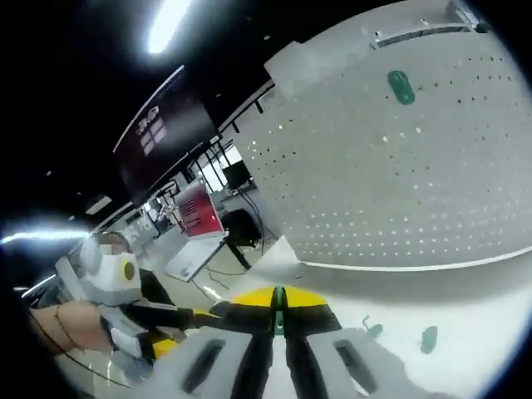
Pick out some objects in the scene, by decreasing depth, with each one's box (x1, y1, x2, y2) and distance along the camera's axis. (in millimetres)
- black monitor: [223, 160, 251, 190]; 2899 mm
- black chair: [221, 209, 262, 247]; 2621 mm
- red display panel: [176, 180, 224, 237]; 708 mm
- white table: [165, 233, 227, 283]; 643 mm
- large black screen: [115, 68, 216, 205]; 500 mm
- green object: [362, 315, 383, 339]; 195 mm
- green object: [387, 71, 416, 105]; 136 mm

